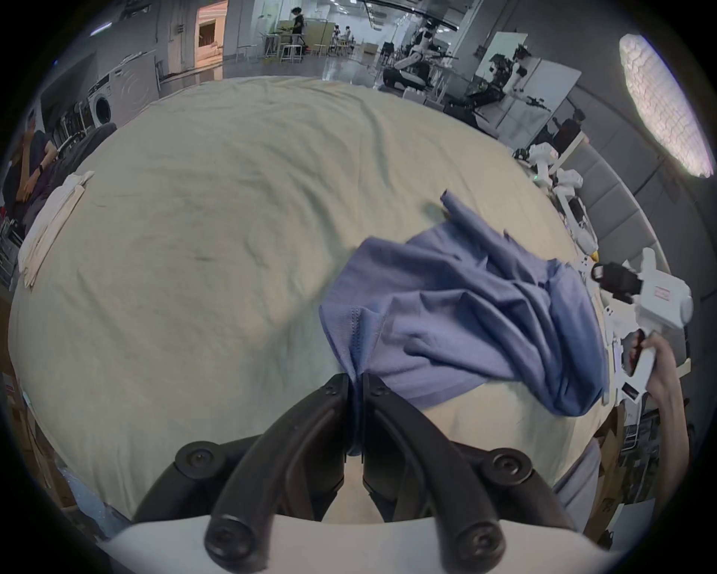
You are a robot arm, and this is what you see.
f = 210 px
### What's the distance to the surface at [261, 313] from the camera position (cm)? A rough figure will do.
The surface at [261, 313] appears at a camera distance of 16 centimeters.

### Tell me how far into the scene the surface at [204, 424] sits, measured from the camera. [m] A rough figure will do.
The distance between the lens and the surface at [204, 424] is 0.11 meters.

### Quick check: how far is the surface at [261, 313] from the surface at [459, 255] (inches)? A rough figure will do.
The real-world distance between the surface at [261, 313] and the surface at [459, 255] is approximately 9 inches.

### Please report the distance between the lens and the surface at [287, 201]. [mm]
The camera sees the surface at [287, 201] at a depth of 210 millimeters.

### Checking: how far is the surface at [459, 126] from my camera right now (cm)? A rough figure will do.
In this image, the depth of the surface at [459, 126] is roughly 58 centimeters.

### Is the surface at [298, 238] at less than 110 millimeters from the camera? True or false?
false

